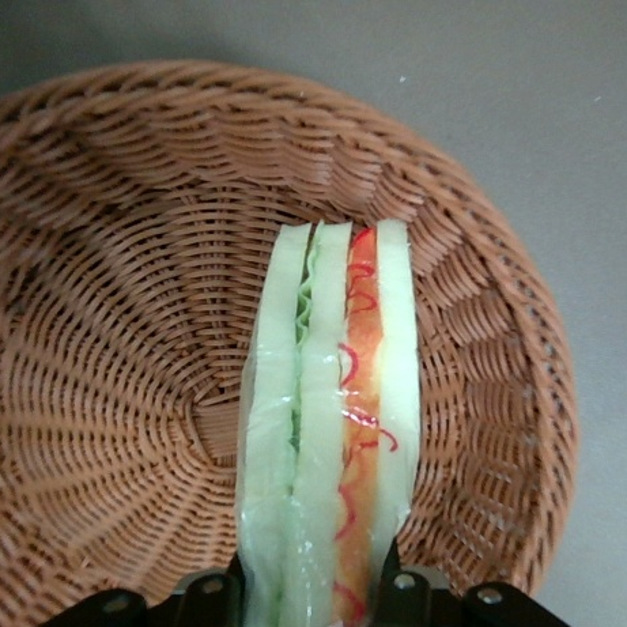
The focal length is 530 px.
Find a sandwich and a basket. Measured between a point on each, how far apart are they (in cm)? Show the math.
Sandwich: at (328, 410), depth ≈ 13.3 cm
Basket: at (105, 342), depth ≈ 23.3 cm
Gap in the image plane ≈ 11.3 cm
Depth gap = 23.3 − 13.3 = 10.0 cm
Distance = √(gap in the image plane² + depth gap²) = √(11.3² + 10.0²) = 15.1 cm
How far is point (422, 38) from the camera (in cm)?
24.0
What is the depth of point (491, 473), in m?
0.246
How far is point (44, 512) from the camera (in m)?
0.233
